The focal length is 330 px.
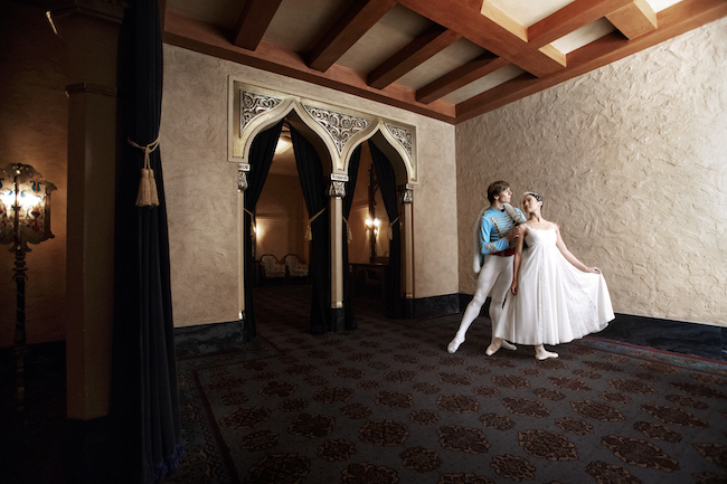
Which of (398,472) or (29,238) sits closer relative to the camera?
(398,472)

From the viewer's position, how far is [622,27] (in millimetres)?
3568

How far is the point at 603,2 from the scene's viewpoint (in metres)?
3.21

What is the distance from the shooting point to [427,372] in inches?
116

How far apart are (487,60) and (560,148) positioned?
154cm

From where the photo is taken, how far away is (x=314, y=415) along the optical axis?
7.23 ft

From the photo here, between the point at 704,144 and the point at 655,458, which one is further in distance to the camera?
the point at 704,144

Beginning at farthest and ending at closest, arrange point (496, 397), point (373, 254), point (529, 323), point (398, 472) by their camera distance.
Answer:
point (373, 254) → point (529, 323) → point (496, 397) → point (398, 472)

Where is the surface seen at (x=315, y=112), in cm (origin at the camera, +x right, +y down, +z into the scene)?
(-64, -175, 453)

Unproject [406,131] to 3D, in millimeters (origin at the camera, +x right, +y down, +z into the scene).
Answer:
(699, -1798, 5438)

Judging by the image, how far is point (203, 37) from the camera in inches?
141

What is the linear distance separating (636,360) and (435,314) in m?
2.72

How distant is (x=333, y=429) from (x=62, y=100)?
388 centimetres

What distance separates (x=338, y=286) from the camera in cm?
464

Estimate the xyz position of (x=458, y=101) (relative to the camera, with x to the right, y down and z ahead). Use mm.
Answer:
(1596, -2380, 5656)

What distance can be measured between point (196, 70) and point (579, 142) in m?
4.76

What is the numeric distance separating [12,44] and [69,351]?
3.33 meters

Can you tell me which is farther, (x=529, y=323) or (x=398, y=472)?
(x=529, y=323)

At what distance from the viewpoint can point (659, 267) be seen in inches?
147

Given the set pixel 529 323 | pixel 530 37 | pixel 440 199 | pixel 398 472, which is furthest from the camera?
pixel 440 199

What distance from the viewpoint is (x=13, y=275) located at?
9.20 ft

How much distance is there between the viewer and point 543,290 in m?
3.15

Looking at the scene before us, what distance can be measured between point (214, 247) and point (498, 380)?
3146 mm
